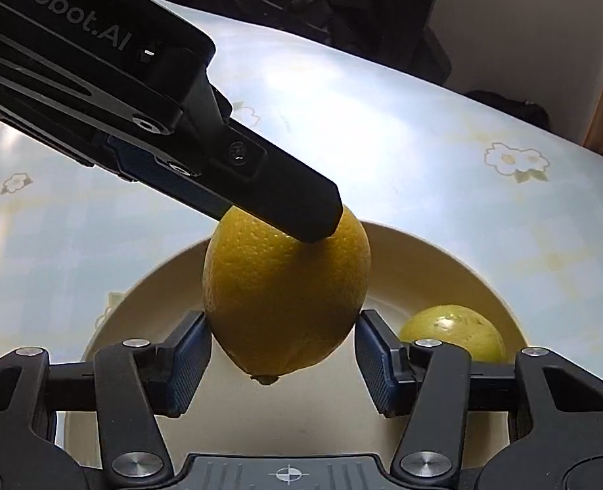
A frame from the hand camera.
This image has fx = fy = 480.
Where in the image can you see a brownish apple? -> not in this picture
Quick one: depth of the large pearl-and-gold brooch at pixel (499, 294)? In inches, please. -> not in this picture
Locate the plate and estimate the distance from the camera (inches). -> (464, 272), 8.4 in
